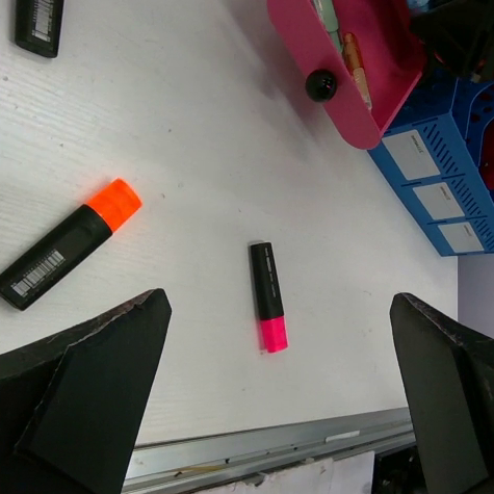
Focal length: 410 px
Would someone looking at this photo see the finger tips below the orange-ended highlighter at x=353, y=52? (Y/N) Y
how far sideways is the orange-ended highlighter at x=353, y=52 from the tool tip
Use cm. 6.6 cm right
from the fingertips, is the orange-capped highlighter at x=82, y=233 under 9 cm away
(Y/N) N
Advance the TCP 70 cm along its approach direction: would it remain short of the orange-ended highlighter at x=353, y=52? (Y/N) N
